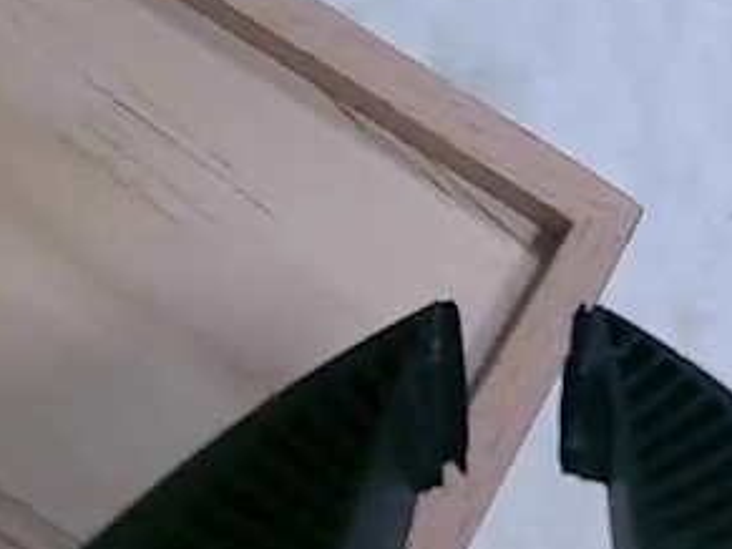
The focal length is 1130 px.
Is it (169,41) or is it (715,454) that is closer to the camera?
(715,454)

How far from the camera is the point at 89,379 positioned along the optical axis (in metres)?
0.169

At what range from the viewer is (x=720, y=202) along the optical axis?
0.189m

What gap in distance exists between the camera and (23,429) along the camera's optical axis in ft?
0.543

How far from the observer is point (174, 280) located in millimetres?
175

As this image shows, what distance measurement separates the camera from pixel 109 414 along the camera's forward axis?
0.167 metres

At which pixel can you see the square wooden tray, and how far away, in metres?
(13,240), 0.174 metres

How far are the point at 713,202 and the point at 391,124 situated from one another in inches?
2.24

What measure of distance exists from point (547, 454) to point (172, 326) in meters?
0.058

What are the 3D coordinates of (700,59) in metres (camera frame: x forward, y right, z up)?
(0.198, 0.060, 0.039)

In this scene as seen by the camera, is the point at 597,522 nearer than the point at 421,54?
Yes

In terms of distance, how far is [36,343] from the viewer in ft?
0.556

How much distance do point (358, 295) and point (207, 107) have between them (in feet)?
0.129

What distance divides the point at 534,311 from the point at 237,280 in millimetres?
46

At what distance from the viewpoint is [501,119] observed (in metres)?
0.186

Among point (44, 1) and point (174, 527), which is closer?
point (174, 527)

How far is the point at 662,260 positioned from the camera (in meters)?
0.184

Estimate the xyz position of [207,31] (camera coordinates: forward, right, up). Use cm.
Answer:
(18.9, -2.6, 4.0)
